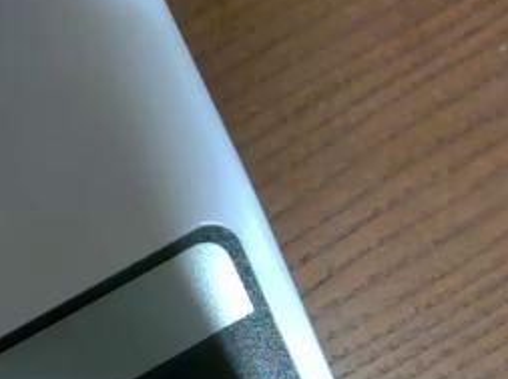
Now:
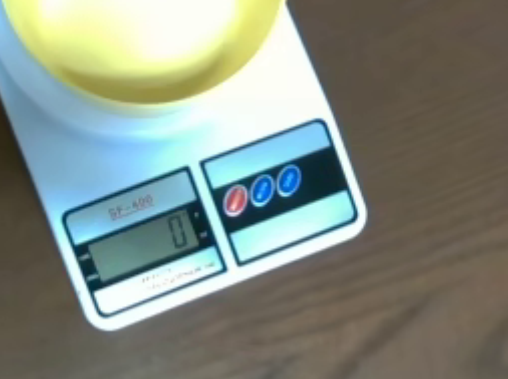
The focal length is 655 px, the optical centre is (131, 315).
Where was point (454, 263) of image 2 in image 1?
out of view
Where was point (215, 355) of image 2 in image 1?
out of view
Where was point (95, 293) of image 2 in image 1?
out of view
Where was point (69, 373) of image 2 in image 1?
out of view
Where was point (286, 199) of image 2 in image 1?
out of view
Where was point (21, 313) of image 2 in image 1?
out of view
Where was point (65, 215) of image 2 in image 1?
out of view
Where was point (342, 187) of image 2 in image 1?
out of view
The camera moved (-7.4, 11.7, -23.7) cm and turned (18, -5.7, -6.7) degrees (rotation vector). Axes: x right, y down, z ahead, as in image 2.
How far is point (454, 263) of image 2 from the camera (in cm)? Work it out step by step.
Same point in image 1: out of view, so can't triangulate
Depth ≈ 34.4 cm
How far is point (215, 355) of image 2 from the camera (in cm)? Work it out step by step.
Same point in image 1: out of view, so can't triangulate
Depth ≈ 33.5 cm
